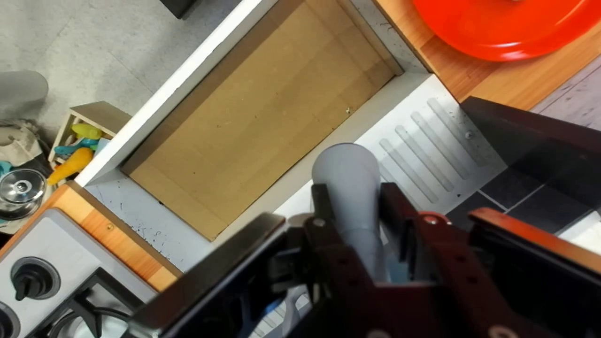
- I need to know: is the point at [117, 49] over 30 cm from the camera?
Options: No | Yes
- Yes
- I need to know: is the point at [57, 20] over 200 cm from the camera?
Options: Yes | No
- No
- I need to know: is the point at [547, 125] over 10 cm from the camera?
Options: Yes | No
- Yes
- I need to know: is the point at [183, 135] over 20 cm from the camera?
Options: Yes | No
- Yes
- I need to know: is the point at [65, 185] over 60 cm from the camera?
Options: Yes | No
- No
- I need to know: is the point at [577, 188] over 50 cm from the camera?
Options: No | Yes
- No
